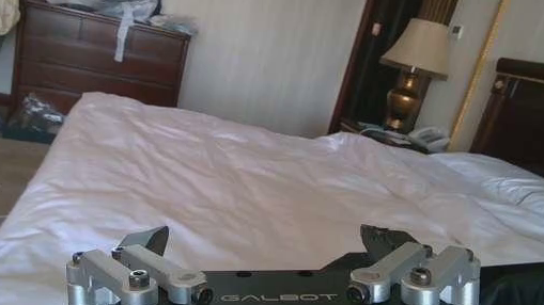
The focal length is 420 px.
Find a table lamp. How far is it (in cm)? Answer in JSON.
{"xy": [418, 52], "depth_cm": 259.1}
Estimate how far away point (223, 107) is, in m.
3.887
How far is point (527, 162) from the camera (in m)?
2.098
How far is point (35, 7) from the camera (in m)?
2.830
